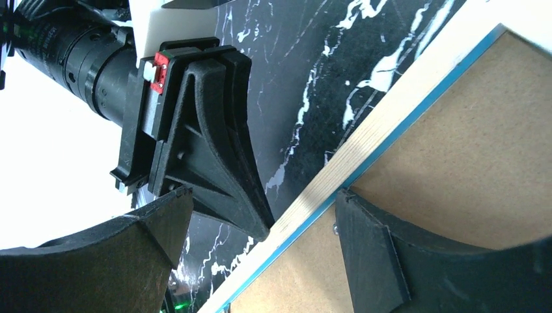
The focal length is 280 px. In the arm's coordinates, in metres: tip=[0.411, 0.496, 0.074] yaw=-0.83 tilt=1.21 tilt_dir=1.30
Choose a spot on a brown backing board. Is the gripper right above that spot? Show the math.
Brown backing board: at (461, 177)
Where the gripper would land: (309, 190)
Gap right in the image ≈ 0.079 m
Gap up in the image ≈ 0.008 m
Image right, in the arm's axes = (cos(yaw), sin(yaw)) = (cos(-0.83), sin(-0.83)) = (0.675, -0.738)
Image up, in the arm's axes = (-sin(yaw), cos(yaw)) = (0.738, 0.675)
Move = gap right × image right + gap up × image up = 0.079 × (0.675, -0.738) + 0.008 × (0.738, 0.675) = (0.059, -0.053) m
Target = tip + move = (0.411, 0.496) + (0.059, -0.053) = (0.470, 0.443) m
Distance to move = √(0.059² + (-0.053)²) = 0.079 m
Lined up (within 0.02 m)? 0.079 ≥ 0.02, so no
